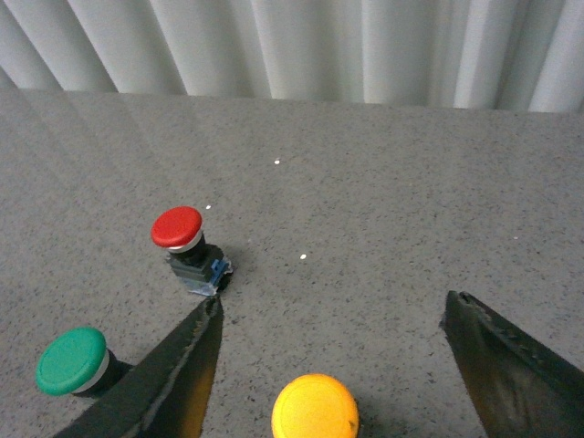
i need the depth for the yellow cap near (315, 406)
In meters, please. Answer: ~0.162 m
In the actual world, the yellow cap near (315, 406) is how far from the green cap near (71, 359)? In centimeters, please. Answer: ~13.7 cm
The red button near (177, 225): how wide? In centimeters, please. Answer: ~3.7 cm
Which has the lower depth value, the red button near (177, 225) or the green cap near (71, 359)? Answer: the green cap
